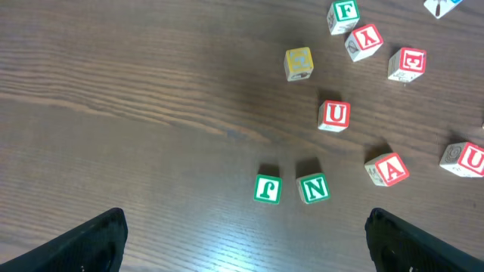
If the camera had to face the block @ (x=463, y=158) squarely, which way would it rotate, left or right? right
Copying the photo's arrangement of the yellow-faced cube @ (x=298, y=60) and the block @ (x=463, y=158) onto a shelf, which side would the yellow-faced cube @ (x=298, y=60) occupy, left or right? left
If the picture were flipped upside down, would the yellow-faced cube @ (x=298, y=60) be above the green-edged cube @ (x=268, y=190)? no
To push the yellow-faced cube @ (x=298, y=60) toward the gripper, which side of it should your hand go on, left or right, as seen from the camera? right
